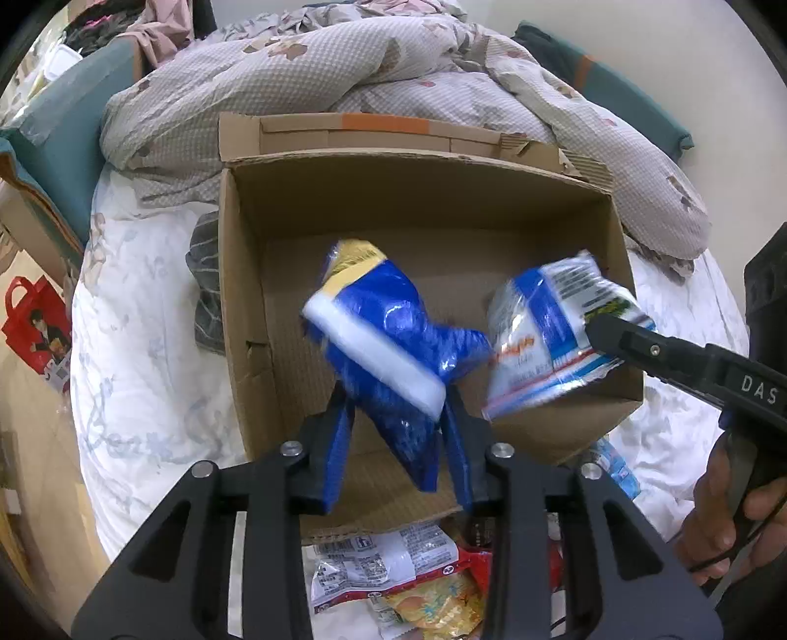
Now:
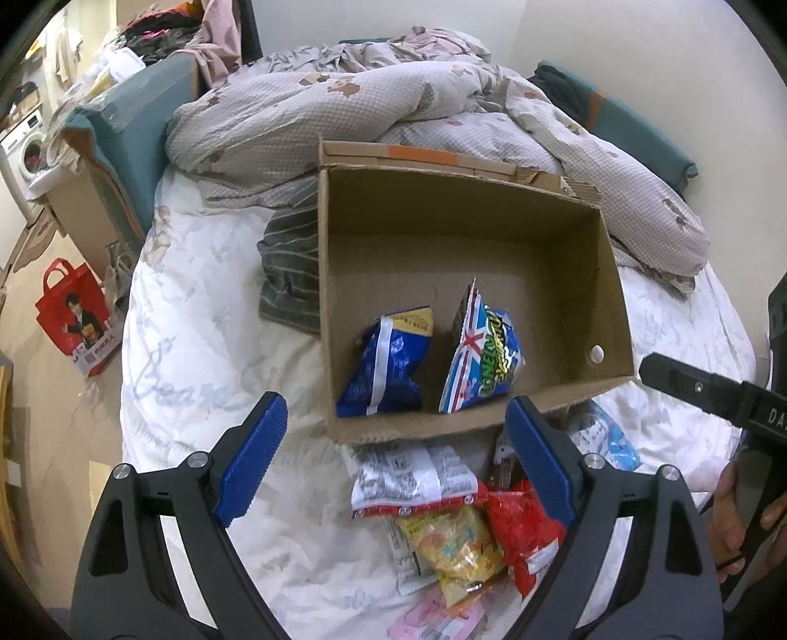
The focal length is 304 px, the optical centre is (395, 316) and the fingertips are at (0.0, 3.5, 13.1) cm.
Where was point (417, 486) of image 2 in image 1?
[387, 571]
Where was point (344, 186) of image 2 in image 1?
[261, 185]
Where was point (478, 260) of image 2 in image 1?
[456, 257]
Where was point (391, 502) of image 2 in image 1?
[358, 589]
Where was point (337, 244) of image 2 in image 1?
[276, 252]
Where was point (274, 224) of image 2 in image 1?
[198, 233]
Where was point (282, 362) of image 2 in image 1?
[226, 404]
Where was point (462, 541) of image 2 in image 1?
[444, 598]
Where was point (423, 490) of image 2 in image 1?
[393, 574]
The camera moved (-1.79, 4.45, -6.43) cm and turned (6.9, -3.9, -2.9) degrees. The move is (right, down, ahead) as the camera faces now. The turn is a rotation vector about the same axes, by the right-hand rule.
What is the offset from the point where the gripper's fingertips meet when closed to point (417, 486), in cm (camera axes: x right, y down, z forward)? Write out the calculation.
In image 1: (387, 571)
Lens distortion: too large to triangulate
Depth ≈ 16.6 cm
Right of the camera ≈ 1.4 cm
Down from the camera ≈ 10.5 cm
Offset = (right, down, depth) - fingertips = (1.4, 10.5, 16.6) - (0.0, 3.5, 13.1) = (1.4, 7.0, 3.5) cm
Would the fingertips close on that exact spot? no
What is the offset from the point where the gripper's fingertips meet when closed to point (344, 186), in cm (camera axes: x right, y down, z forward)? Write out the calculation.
In image 1: (261, 185)
Lens distortion: too large to triangulate
Depth ≈ 21.2 cm
Right of the camera ≈ -3.8 cm
Down from the camera ≈ -9.7 cm
Offset = (right, down, depth) - fingertips = (-3.8, -9.7, 21.2) - (0.0, 3.5, 13.1) = (-3.8, -13.2, 8.1) cm
Would the fingertips close on that exact spot? no
